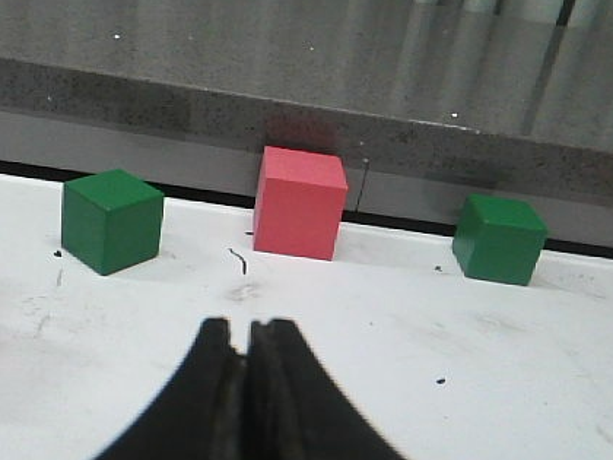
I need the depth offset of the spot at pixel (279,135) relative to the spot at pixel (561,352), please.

0.076 metres

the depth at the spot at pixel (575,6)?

1.135 metres

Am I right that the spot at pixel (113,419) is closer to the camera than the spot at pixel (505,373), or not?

Yes

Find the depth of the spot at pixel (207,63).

0.596 metres

